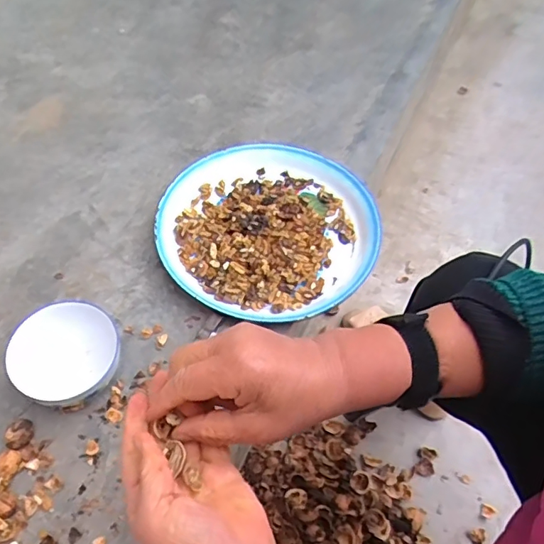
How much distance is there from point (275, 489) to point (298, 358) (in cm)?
52.3

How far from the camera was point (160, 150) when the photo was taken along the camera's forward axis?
3.126 ft

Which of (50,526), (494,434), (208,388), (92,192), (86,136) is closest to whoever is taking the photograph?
(208,388)

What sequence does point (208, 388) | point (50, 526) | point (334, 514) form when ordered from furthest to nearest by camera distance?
point (334, 514)
point (50, 526)
point (208, 388)

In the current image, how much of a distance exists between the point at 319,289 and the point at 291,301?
5.0cm

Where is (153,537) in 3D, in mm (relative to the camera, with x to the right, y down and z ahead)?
(-67, 150, 274)

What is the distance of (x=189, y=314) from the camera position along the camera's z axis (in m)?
0.738

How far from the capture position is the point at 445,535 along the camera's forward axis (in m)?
0.773

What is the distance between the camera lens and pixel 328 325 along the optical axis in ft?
3.207

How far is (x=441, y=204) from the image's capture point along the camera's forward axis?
3.894 feet

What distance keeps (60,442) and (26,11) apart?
1175 mm

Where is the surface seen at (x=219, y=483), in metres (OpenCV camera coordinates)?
(-0.036, 0.144, 0.334)

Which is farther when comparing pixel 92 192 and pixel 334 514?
pixel 92 192

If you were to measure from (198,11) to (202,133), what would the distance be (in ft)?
1.564

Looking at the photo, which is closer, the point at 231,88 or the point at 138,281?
the point at 138,281

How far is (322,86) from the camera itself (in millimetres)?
1077

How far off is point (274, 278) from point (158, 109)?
18.91 inches

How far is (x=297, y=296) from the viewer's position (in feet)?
2.476

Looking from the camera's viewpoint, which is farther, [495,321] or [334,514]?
[334,514]

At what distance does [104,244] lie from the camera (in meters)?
0.811

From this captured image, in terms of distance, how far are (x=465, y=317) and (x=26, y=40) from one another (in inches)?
49.39

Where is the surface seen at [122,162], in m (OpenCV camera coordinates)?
(-0.279, -0.204, 0.928)

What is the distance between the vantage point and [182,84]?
3.433 ft
